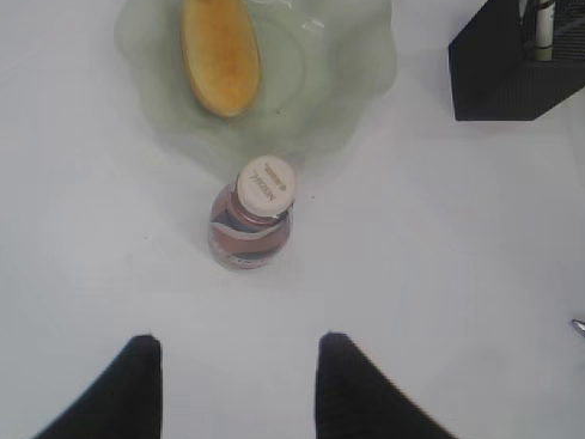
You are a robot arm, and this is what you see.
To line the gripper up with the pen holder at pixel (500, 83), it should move 7.8 inches to the right and 0.4 inches up.
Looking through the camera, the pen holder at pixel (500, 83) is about 17.5 inches away.
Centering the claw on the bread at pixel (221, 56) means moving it 0.4 inches to the left and 1.2 inches up.
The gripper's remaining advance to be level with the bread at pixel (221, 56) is 14.0 inches.
